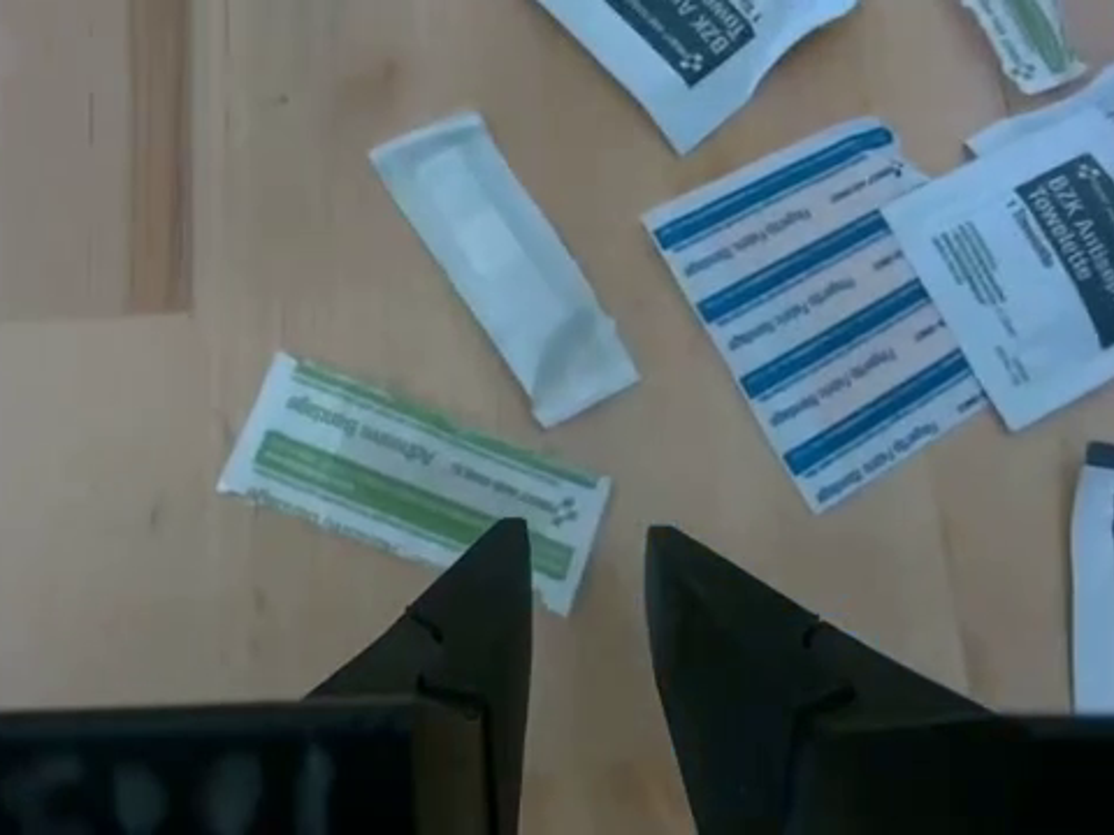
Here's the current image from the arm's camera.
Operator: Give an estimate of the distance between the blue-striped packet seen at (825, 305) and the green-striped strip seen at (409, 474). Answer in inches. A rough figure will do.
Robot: 3
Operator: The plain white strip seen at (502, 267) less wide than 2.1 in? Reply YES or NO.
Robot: YES
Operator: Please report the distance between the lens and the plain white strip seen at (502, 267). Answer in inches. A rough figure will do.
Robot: 5
